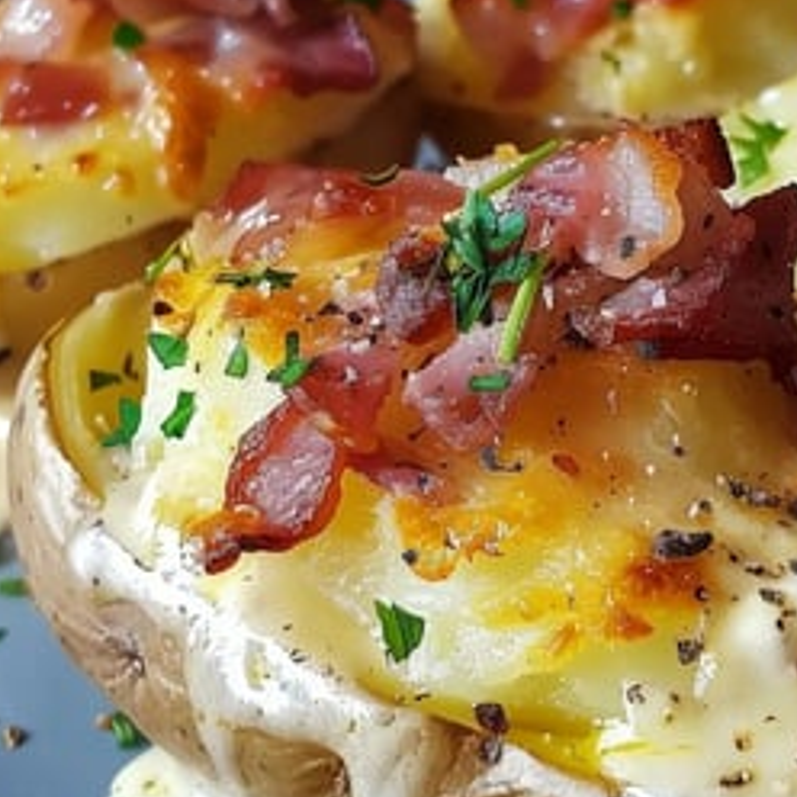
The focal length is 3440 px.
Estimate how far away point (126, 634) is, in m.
0.327
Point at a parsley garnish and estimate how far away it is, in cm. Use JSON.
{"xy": [486, 245], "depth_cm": 31.9}
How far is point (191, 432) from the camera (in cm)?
32.9
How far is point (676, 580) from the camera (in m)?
0.307
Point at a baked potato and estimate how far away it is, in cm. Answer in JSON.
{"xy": [551, 547], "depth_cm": 30.9}
